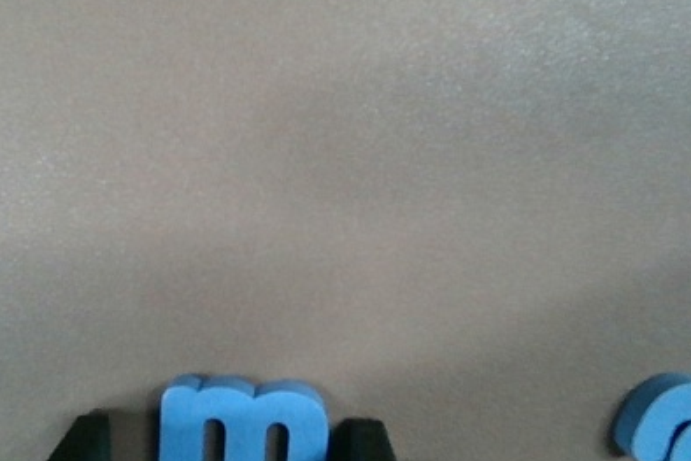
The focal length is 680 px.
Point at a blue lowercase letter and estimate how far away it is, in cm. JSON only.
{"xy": [241, 437], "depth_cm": 14.6}
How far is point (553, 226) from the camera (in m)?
0.15
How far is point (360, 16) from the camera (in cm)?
14.9
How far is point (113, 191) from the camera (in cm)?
15.1
